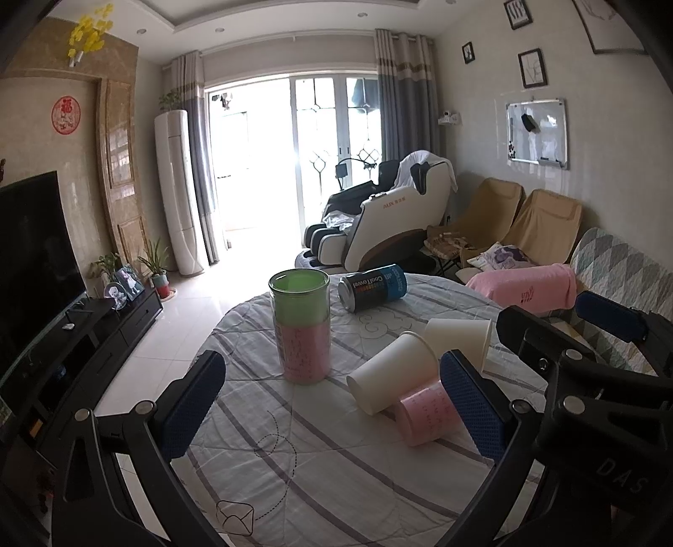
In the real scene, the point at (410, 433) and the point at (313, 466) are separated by 9.7 cm, point to point.
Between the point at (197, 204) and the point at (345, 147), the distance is 171.4 cm.
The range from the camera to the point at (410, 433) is 19.5 cm.
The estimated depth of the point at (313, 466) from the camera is 19.7 cm.
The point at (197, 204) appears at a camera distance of 240.3 cm.
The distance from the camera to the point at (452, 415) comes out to 19.4 cm.
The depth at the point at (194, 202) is 227.1 cm.
